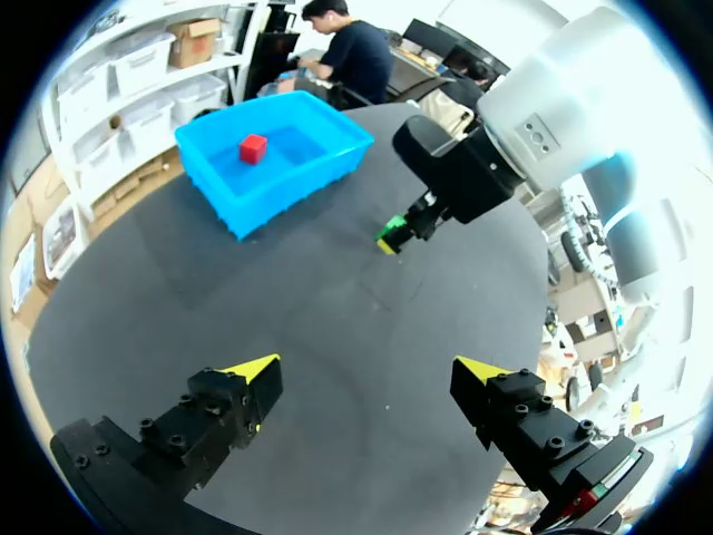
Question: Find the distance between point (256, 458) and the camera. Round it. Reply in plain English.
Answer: Roughly 15 centimetres from the viewpoint.

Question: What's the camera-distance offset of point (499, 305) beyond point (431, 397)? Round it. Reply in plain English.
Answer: Point (499, 305) sits 13 centimetres further back.

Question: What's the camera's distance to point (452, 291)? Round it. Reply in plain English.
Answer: Maybe 34 centimetres.

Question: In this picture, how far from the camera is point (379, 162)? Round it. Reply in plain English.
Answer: 40 centimetres.

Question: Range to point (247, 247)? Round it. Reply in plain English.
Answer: Estimated at 23 centimetres.

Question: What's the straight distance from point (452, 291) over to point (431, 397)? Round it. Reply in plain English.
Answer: Somewhere around 16 centimetres.

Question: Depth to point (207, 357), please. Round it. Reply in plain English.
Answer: I'd say 17 centimetres.

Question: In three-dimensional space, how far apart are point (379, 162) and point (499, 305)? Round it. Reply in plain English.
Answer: They're about 34 centimetres apart.

